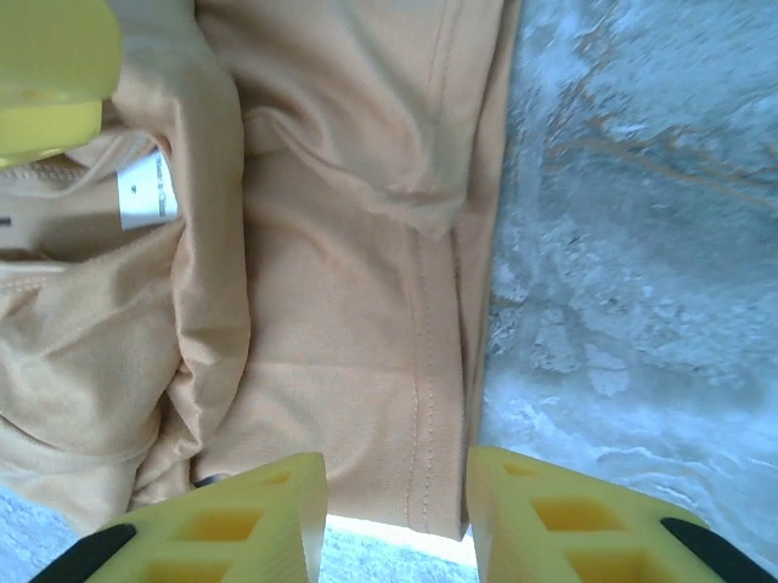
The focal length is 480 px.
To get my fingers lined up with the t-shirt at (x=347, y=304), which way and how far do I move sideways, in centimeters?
left: 1.6 cm
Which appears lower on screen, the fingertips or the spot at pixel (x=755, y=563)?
the spot at pixel (x=755, y=563)
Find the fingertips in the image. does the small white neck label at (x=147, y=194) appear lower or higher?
higher
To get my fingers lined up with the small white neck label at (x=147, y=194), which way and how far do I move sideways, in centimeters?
left: 8.6 cm
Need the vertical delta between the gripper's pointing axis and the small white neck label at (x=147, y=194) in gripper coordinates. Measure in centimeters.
up: 3.2 cm
